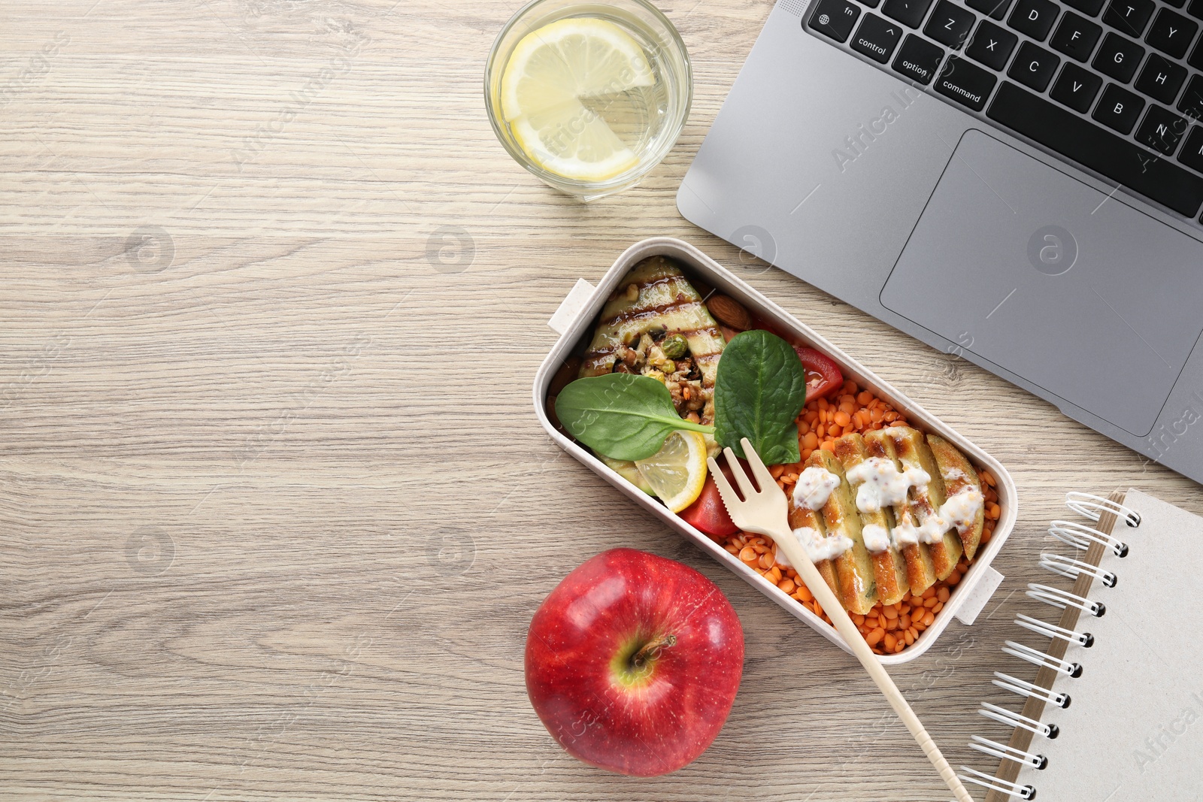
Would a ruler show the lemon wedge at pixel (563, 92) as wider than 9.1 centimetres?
no

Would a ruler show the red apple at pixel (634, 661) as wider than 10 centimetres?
no

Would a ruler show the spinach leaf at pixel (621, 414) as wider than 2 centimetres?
yes

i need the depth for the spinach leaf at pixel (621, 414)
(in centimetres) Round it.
34 centimetres

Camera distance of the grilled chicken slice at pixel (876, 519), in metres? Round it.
0.34 metres

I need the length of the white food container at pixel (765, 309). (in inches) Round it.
8 inches

